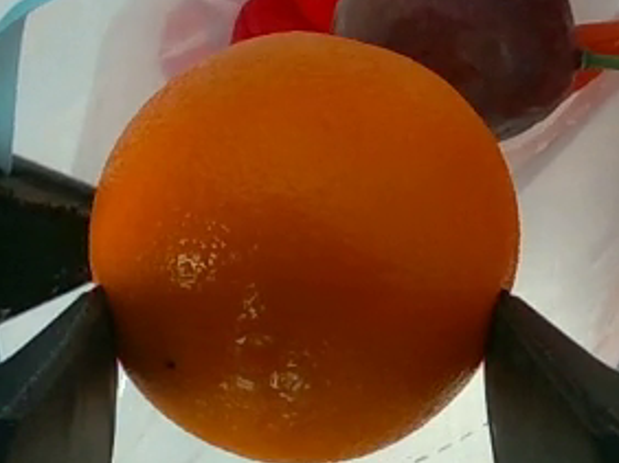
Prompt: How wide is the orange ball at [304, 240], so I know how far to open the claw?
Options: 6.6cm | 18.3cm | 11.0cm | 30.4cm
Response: 6.6cm

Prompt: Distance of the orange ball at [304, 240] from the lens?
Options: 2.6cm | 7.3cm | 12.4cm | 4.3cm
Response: 12.4cm

